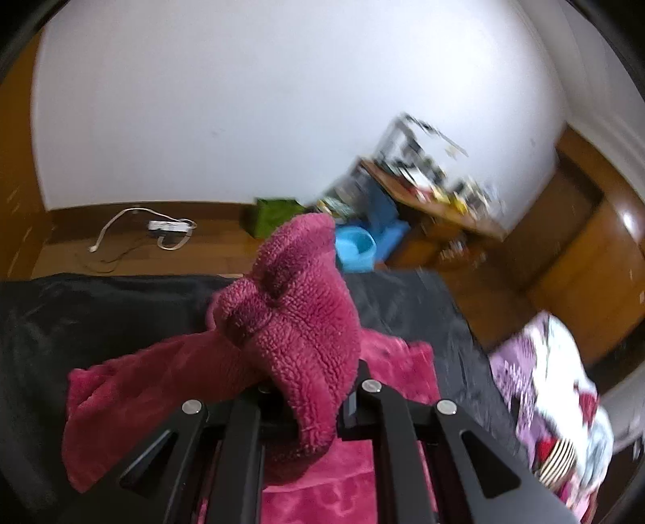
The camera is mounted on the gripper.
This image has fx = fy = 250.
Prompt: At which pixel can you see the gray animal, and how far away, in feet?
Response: I can't spot any gray animal.

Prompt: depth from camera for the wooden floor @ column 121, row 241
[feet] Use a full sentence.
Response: Judging by eye, the wooden floor @ column 121, row 241 is 3.9 feet from the camera.

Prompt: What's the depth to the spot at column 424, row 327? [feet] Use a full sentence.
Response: The camera sees the spot at column 424, row 327 at a depth of 1.7 feet.

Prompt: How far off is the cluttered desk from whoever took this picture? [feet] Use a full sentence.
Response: Looking through the camera, the cluttered desk is about 5.4 feet away.

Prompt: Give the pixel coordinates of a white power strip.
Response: column 169, row 227

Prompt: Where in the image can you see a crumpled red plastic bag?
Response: The camera can't see the crumpled red plastic bag from here.

